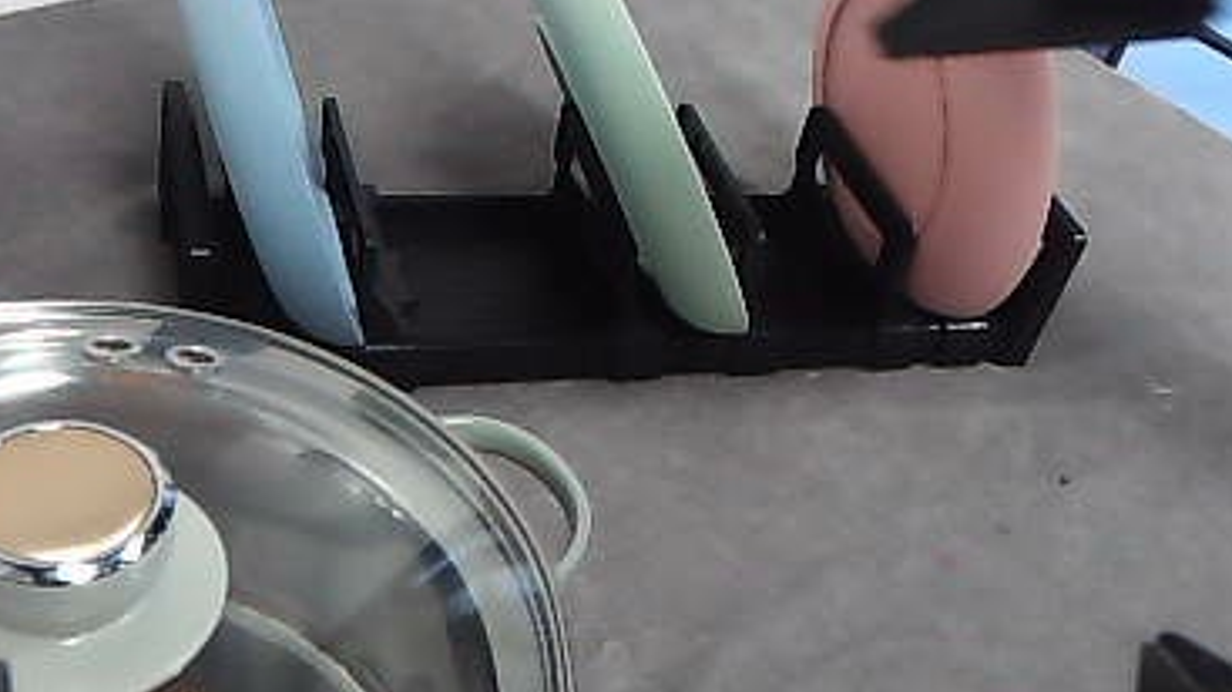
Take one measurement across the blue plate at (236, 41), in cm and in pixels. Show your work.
Actual size ≈ 3.3 cm
Edges: (208, 119), (298, 91)
Apparent size = √((298 − 208)² + (119 − 91)²) = 94 px
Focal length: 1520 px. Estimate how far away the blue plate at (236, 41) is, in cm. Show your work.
Depth = focal length × actual size / apparent size = 1520 × 3.3 / 94 = 53.4 cm
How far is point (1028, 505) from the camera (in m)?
0.674
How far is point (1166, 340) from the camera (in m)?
0.795
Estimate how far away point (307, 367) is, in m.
0.442
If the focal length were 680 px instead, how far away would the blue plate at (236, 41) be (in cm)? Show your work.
Depth = focal length × actual size / apparent size = 680 × 3.3 / 94 = 23.9 cm
